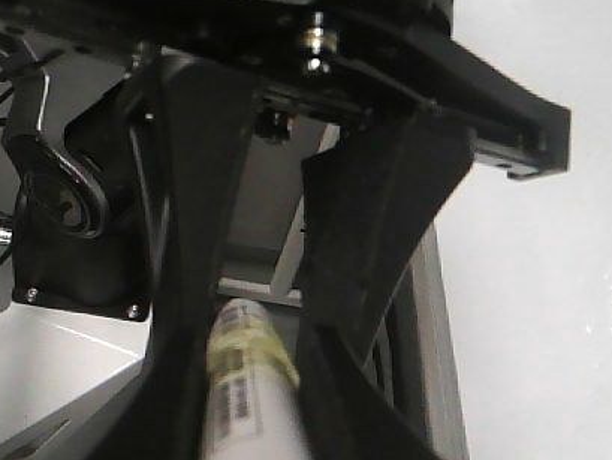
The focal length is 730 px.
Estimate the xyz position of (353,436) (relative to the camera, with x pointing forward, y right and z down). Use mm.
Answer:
(83, 5, 23)

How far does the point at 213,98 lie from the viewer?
0.153 meters

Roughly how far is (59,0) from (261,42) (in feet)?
0.142

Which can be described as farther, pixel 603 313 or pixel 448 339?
pixel 448 339

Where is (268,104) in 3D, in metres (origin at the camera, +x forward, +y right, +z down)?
(0.174, -0.009, -0.030)

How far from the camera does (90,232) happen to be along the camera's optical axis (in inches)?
17.19

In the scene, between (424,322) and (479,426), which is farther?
(424,322)

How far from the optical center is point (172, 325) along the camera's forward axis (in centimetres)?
14.7

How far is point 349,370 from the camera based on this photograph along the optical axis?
9.9 centimetres

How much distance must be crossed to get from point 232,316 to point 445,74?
3.05 inches

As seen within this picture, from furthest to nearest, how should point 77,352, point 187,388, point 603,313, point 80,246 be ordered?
point 77,352, point 80,246, point 603,313, point 187,388

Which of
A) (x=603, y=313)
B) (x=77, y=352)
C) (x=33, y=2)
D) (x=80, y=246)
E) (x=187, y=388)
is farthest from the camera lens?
(x=77, y=352)

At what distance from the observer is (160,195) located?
0.503 feet

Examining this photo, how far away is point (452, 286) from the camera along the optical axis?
1.530ft

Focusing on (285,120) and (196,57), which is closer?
(196,57)

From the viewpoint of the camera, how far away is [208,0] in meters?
0.146

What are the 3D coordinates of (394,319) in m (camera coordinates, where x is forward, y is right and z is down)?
(0.503, 0.059, 0.060)

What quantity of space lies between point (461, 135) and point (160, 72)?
0.070 m

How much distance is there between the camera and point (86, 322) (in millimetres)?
518

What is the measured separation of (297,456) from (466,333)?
0.372 meters

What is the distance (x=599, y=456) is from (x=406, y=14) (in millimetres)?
282

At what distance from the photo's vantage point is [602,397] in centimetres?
37.8

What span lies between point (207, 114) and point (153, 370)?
0.226ft
